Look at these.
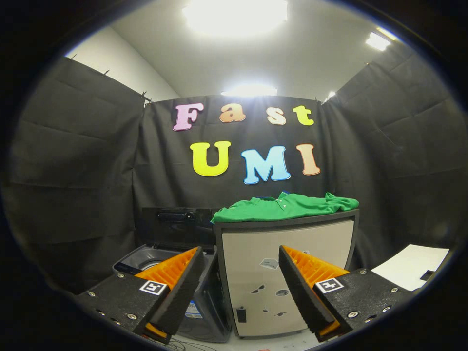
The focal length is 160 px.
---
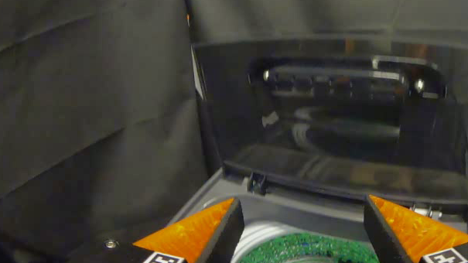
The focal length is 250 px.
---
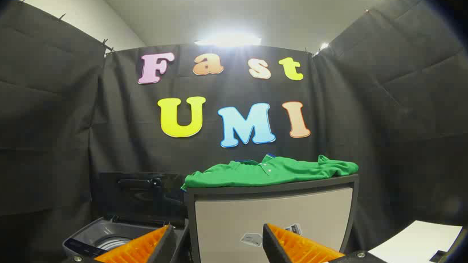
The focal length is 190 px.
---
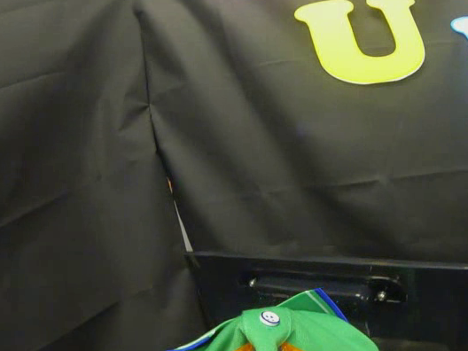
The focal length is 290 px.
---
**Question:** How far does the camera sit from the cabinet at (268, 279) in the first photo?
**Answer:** 35.7 cm

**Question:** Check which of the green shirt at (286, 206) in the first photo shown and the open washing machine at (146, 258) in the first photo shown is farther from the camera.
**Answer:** the open washing machine

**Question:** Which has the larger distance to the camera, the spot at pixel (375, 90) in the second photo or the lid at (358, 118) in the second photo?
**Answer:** the lid at (358, 118) in the second photo

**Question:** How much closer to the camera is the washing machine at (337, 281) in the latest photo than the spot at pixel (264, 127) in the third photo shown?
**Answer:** 94.3 cm

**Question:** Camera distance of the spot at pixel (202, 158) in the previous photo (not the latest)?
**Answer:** 114.3 cm

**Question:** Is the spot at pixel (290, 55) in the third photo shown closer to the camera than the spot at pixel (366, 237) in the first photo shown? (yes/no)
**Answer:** no

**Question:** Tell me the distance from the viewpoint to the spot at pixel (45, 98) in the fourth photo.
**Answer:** 64.8 cm

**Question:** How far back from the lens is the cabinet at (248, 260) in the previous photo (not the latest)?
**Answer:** 33.8 cm

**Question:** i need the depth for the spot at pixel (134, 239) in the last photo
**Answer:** 74.9 cm

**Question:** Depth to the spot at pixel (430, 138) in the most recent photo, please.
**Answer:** 60.0 cm

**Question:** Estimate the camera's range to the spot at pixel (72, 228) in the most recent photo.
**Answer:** 65.8 cm

